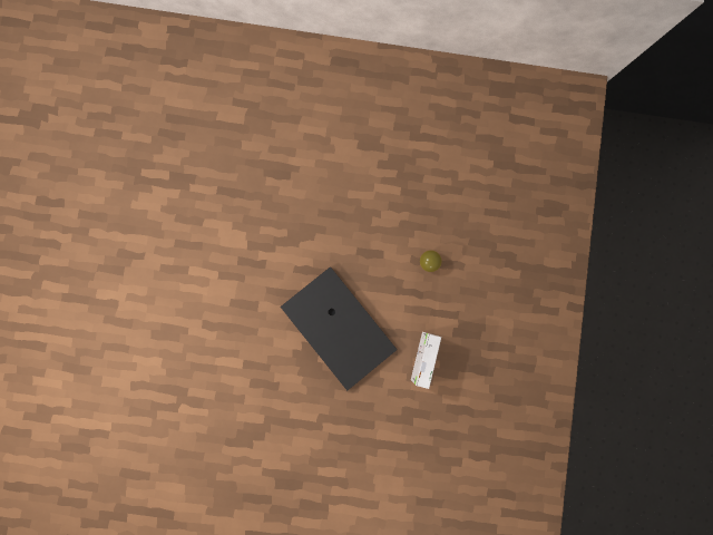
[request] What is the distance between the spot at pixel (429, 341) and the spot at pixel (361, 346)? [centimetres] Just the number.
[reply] 12.1
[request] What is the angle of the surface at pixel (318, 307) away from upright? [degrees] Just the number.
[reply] 90
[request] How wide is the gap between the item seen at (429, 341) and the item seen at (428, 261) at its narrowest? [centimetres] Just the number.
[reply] 10.5
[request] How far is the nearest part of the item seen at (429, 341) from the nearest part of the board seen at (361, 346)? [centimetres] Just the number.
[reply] 3.7
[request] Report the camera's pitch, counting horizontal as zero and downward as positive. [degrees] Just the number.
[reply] 86
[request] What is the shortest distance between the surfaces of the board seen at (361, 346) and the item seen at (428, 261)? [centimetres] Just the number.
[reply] 12.3
